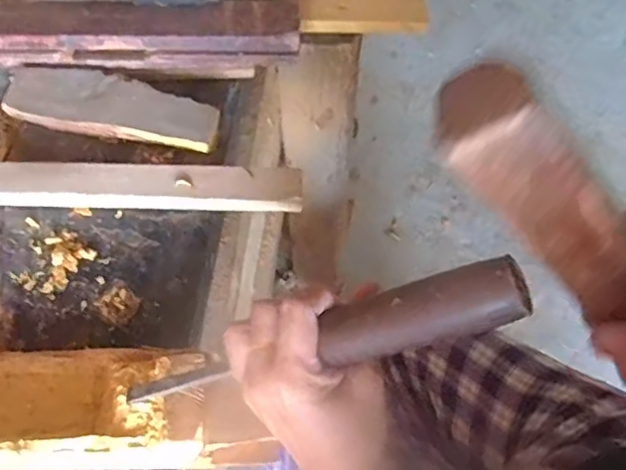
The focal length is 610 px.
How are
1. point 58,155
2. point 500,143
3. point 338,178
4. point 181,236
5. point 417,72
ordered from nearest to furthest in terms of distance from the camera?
point 500,143
point 181,236
point 58,155
point 338,178
point 417,72

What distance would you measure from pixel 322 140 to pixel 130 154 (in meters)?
0.339

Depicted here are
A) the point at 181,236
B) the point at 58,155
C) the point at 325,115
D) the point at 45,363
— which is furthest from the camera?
the point at 325,115

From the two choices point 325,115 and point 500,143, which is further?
point 325,115

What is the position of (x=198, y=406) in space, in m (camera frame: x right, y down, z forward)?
(-0.079, 0.117, 0.404)

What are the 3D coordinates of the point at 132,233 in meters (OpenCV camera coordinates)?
(-0.157, -0.002, 0.514)

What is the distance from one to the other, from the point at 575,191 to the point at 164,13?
45.2 centimetres

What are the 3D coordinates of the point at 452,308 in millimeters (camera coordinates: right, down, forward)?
(67, 36, 306)

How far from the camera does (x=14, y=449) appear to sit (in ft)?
1.255

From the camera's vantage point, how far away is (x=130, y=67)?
57.7cm

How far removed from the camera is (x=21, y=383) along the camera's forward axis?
1.411ft

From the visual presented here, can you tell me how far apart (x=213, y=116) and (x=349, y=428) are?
322 mm

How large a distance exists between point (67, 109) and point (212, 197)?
0.537ft

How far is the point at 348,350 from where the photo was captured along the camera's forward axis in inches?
13.15

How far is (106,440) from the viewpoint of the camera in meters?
0.392

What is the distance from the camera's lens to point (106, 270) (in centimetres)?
49.5

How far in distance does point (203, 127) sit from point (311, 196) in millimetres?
446

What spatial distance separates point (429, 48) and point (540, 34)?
0.920 feet

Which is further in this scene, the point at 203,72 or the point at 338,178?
the point at 338,178

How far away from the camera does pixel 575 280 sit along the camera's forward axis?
29.8 centimetres

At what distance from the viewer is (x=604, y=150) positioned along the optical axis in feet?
4.838

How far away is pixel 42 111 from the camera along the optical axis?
1.776 ft

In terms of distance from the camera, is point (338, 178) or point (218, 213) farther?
point (338, 178)
